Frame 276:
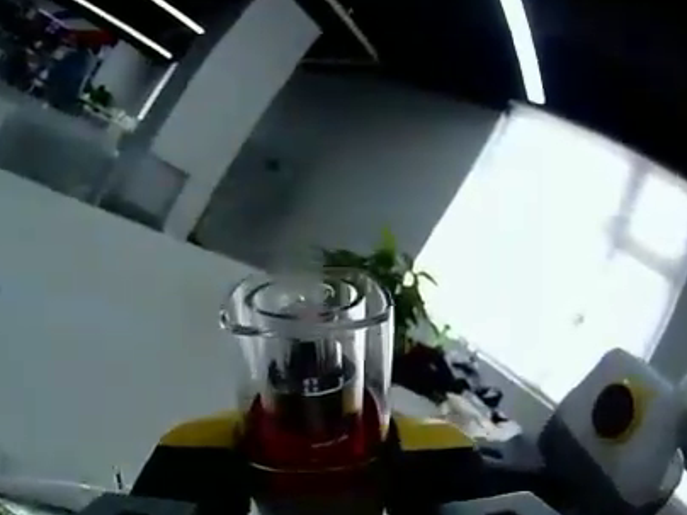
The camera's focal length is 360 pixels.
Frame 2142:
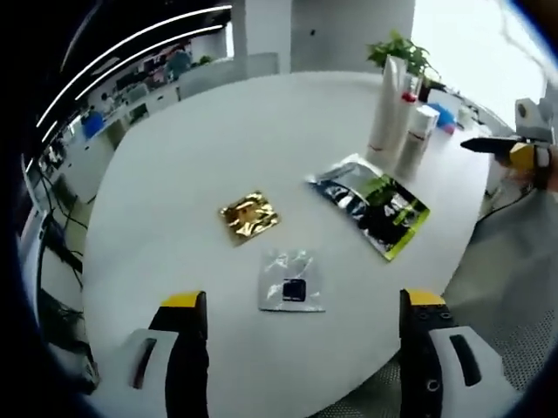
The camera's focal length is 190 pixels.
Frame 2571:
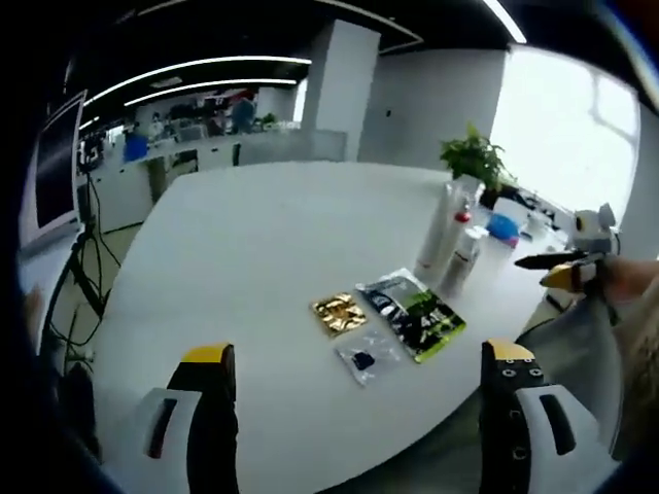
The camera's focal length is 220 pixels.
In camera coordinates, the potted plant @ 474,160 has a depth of 0.8 meters.
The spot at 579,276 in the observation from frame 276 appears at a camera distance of 1.9 meters.
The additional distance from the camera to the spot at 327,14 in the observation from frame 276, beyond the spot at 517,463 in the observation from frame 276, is 2.6 meters.
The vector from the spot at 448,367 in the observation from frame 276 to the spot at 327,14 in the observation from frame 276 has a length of 3.0 meters.
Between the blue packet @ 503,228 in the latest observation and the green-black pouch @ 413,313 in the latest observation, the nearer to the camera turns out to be the green-black pouch.
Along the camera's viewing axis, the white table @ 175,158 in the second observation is 0.3 meters out.
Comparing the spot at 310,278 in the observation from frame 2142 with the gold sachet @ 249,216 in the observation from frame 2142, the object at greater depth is the gold sachet @ 249,216 in the observation from frame 2142.
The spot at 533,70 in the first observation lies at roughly 1.8 meters from the camera.
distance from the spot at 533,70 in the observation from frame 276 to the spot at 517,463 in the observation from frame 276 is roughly 2.4 meters
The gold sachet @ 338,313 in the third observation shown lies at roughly 0.3 meters from the camera.
